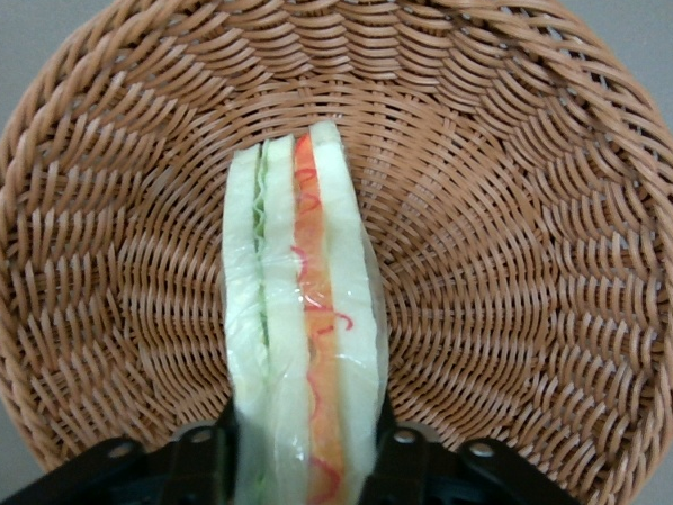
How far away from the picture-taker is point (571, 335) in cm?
20.3

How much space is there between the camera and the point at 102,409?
0.22 meters

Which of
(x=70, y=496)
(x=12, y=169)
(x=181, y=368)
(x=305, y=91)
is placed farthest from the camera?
(x=181, y=368)

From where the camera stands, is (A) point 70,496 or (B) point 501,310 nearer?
(A) point 70,496

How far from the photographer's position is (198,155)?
8.18 inches

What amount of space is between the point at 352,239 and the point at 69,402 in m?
0.17

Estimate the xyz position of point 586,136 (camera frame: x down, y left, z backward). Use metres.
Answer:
(-0.043, -0.092, -0.158)

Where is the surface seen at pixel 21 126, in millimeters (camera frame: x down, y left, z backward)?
(-47, 117, -166)

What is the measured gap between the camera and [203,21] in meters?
0.16

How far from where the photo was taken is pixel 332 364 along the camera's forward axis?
0.13 metres

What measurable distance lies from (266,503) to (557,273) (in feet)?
0.53

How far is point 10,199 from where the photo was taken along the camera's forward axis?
0.17m

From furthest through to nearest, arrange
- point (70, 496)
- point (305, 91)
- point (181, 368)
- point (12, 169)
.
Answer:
point (181, 368) > point (305, 91) > point (12, 169) > point (70, 496)

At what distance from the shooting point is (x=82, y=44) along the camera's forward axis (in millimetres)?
156

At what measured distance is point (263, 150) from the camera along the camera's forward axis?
179 millimetres

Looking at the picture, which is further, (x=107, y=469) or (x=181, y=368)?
(x=181, y=368)

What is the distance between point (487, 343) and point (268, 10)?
17.4 centimetres

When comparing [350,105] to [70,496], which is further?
[350,105]

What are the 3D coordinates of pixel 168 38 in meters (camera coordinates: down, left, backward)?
(-0.079, 0.062, -0.163)

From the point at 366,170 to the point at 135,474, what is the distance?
14.8 cm

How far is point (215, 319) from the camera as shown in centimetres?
22.6

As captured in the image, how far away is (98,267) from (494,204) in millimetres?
192

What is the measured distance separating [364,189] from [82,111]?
11.8 cm
